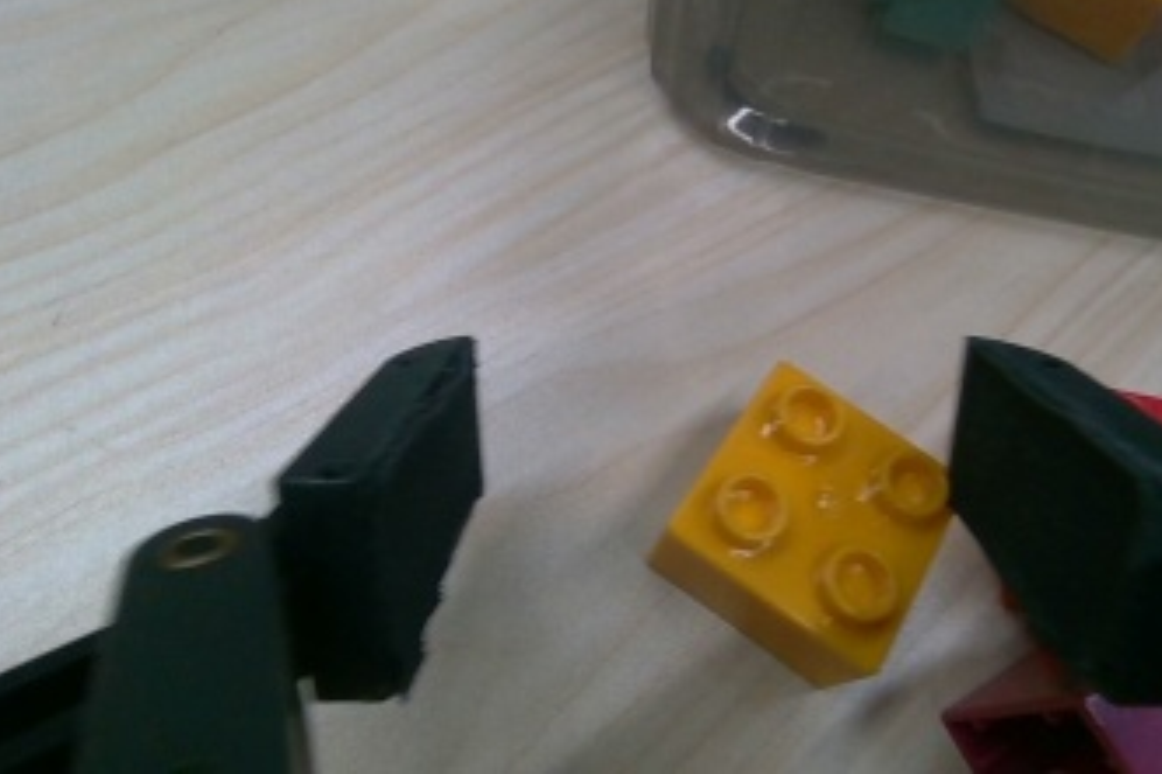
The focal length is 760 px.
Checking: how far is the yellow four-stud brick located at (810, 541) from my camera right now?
About 9.9 centimetres
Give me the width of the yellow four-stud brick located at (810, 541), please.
About 3.1 centimetres
